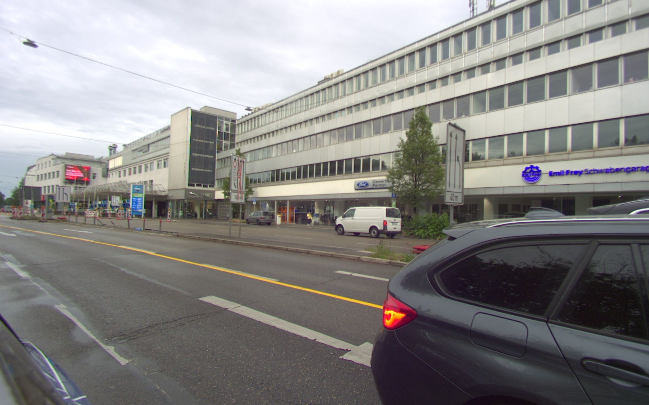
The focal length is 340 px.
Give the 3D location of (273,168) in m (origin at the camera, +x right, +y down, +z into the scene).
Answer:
(-6.33, -4.44, 46.57)

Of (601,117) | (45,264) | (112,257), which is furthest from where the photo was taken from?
(601,117)

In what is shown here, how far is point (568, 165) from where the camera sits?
20.6 meters

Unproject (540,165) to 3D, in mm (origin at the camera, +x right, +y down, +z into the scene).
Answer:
(14249, -2266, 21729)

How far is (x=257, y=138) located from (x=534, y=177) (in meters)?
45.6

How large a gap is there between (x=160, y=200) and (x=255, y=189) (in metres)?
27.4

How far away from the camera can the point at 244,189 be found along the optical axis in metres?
15.9

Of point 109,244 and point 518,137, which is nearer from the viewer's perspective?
point 109,244

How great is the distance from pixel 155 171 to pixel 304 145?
138 ft

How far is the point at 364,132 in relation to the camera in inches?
1364

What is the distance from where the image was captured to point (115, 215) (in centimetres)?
5542

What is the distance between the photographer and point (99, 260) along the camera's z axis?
9.36 metres

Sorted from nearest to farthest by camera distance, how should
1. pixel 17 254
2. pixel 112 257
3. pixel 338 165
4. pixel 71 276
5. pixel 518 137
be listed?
pixel 71 276 → pixel 112 257 → pixel 17 254 → pixel 518 137 → pixel 338 165

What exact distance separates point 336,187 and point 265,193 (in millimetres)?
14837

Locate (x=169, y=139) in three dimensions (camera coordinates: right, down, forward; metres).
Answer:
(-28.43, -11.53, 64.12)

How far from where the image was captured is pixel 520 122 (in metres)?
22.8

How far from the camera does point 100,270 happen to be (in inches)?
307

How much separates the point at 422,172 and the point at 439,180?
1830mm

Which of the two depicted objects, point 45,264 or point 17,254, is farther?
point 17,254

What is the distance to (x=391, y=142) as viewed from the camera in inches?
1222

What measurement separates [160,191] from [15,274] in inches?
2572

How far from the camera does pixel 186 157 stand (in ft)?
192

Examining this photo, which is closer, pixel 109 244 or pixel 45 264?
pixel 45 264
